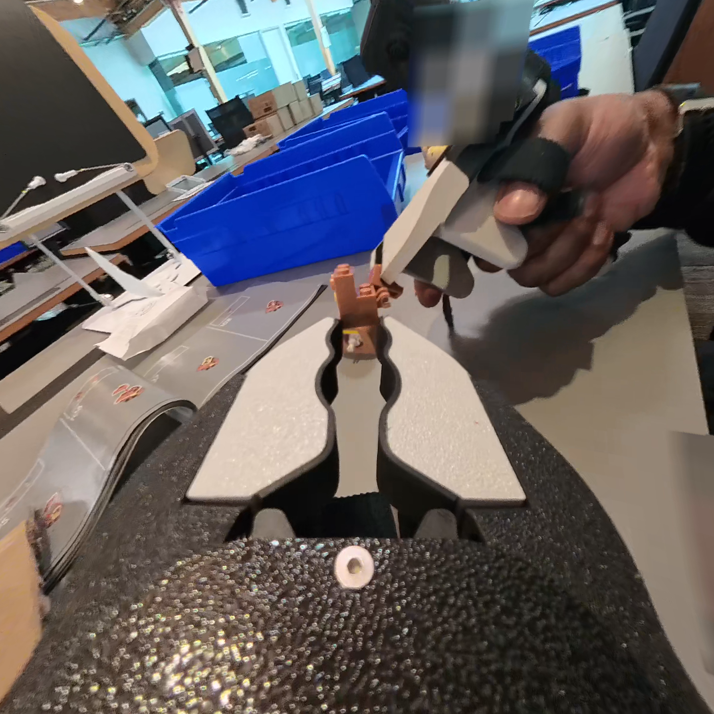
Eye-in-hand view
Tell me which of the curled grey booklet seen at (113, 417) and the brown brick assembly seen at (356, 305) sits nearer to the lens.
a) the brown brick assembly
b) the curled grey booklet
a)

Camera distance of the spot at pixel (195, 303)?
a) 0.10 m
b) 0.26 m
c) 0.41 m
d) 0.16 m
c)

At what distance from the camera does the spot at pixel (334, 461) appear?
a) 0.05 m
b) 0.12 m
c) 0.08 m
c)

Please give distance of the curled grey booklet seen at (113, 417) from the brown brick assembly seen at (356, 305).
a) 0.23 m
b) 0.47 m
a)

